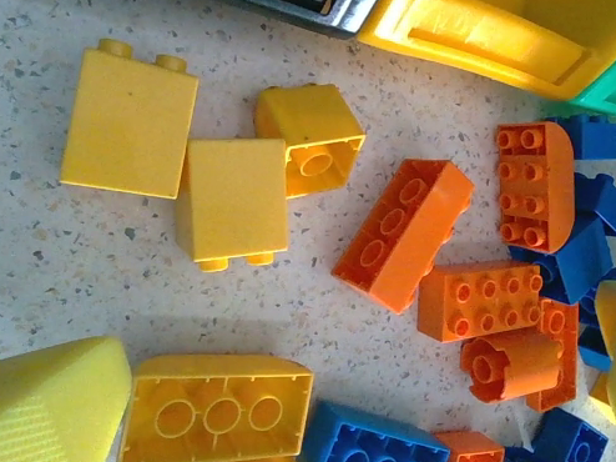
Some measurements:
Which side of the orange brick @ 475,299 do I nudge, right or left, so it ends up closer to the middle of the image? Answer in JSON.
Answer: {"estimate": "right"}
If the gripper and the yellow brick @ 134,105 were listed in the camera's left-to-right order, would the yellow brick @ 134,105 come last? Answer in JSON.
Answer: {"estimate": "no"}
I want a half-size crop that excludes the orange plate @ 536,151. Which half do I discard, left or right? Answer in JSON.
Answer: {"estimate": "right"}
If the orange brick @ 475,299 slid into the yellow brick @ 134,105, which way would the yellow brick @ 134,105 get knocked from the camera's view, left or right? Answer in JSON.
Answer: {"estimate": "left"}
